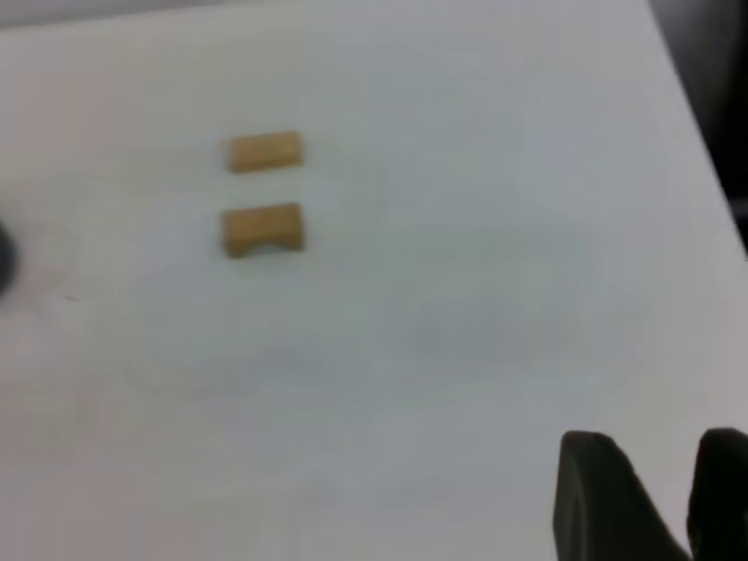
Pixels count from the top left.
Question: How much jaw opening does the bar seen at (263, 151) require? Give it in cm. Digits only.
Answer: 2.6

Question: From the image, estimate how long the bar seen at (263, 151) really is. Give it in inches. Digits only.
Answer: 2.1

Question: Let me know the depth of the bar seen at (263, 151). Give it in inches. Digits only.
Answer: 20.5

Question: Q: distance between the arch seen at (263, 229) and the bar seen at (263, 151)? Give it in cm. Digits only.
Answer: 8.0

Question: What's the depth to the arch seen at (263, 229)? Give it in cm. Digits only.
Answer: 47.1

